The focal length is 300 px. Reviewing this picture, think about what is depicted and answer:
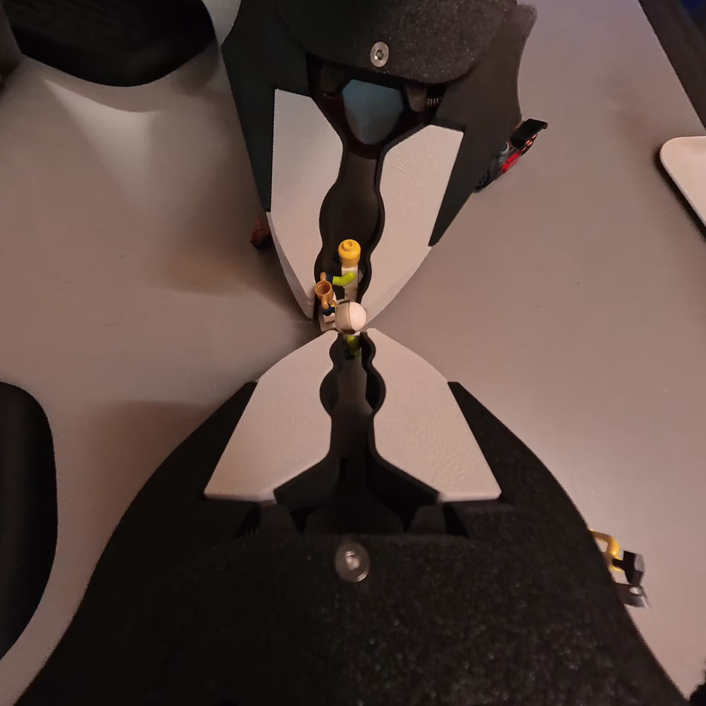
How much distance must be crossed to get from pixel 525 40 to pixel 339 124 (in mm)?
71

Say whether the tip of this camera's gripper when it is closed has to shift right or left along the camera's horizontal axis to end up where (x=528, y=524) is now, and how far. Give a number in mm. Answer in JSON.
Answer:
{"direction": "right", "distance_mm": 34}

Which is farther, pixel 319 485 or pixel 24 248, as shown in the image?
pixel 24 248

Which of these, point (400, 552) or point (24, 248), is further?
point (24, 248)

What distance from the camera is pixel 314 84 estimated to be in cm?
10.8

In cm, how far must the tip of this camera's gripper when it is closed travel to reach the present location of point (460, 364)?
6.2

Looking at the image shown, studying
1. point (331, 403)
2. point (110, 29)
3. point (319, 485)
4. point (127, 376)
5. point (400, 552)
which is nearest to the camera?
point (400, 552)

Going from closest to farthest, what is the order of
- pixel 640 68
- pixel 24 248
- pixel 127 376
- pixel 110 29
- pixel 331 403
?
1. pixel 331 403
2. pixel 127 376
3. pixel 24 248
4. pixel 110 29
5. pixel 640 68

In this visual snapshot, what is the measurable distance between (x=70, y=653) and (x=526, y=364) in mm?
185

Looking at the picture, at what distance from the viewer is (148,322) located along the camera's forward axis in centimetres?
16.1

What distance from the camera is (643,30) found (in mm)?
296

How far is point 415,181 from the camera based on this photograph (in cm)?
11.5

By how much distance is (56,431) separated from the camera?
0.14m

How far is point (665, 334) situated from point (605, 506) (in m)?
0.11

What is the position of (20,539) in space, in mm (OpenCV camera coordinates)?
(-128, 72, 114)

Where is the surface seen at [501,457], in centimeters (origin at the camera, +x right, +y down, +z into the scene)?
(3.6, 2.5, 7.1)

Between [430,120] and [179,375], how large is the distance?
0.516 feet

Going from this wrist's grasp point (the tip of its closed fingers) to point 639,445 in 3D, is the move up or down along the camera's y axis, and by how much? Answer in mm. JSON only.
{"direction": "down", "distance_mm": 55}

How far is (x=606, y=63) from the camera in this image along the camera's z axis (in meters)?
0.27

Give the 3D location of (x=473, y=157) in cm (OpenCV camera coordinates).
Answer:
(4.4, -7.2, 11.0)

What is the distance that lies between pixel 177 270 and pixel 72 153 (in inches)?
5.04

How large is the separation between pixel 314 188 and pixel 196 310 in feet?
0.31

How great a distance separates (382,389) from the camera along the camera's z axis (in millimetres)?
92

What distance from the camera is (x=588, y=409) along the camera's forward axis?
0.15 metres

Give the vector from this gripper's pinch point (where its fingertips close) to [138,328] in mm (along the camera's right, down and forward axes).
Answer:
(-115, -5, 15)

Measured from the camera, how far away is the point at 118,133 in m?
0.21

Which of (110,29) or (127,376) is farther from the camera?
(110,29)
